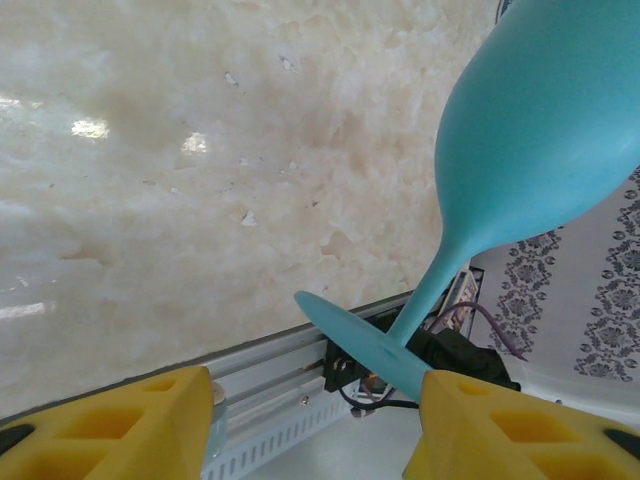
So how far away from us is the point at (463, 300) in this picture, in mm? Maybe 601 millimetres.
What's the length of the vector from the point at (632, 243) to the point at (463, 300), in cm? Looks like 24.5 centimetres.
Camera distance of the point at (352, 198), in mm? Approximately 377 millimetres.
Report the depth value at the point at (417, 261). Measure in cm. It's 50.6 centimetres away.
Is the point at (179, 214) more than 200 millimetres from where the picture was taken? Yep.
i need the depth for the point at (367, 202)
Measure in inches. The depth is 15.6 inches.
